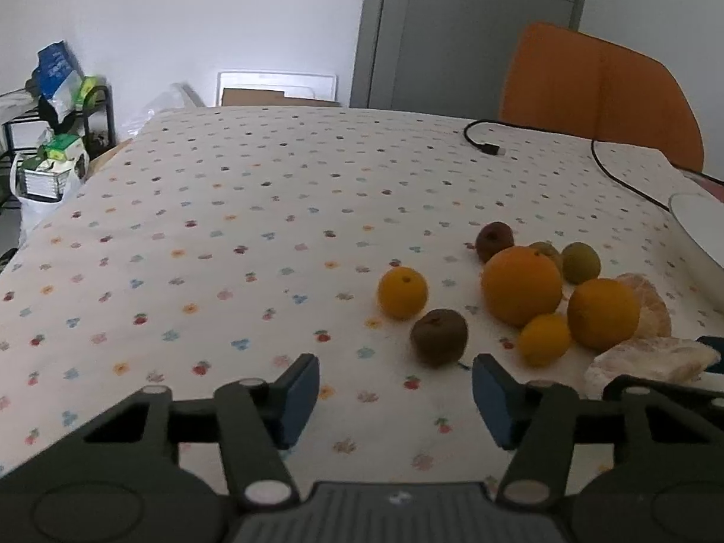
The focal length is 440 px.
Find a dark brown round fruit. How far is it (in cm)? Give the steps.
Location: (440, 334)
Opposite edges: (412, 345), (467, 329)
Span in pixels = sqrt((467 - 412)**2 + (345 - 329)**2) = 57 px
Actual span ~ 2.5 cm
Depth = focal length * actual span / span in pixels = 440 * 2.5 / 57 = 19.3 cm
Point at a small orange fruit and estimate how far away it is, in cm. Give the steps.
Location: (401, 292)
Opposite edges: (383, 312), (420, 274)
Span in pixels = sqrt((420 - 383)**2 + (312 - 274)**2) = 53 px
Actual span ~ 2.5 cm
Depth = focal length * actual span / span in pixels = 440 * 2.5 / 53 = 20.8 cm
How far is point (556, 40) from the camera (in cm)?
69.7
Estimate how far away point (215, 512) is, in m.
0.052
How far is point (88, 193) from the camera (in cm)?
26.6
